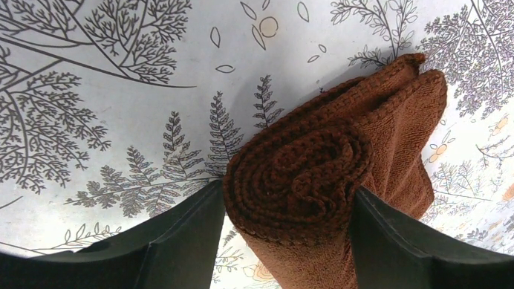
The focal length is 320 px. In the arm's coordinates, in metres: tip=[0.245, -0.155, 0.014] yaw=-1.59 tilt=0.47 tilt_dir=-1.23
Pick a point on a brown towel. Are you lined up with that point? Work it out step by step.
Brown towel: at (346, 143)
Spot straight below the gripper: (283, 186)
Error right in the picture ≈ 0.023 m
Error up in the picture ≈ 0.027 m
Picture right, in the arm's axes = (cos(yaw), sin(yaw)) = (cos(-1.59), sin(-1.59)) = (-0.019, -1.000)
Picture up, in the arm's axes = (-sin(yaw), cos(yaw)) = (1.000, -0.019)
Move = error right * picture right + error up * picture up = 0.023 * (-0.019, -1.000) + 0.027 * (1.000, -0.019) = (0.027, -0.024) m
New position = tip + move = (0.245, -0.155) + (0.027, -0.024) = (0.272, -0.179) m
Length of the move = sqrt(0.027^2 + (-0.024)^2) = 0.036 m
Lined up (within 0.02 m)? 0.036 >= 0.02, so no
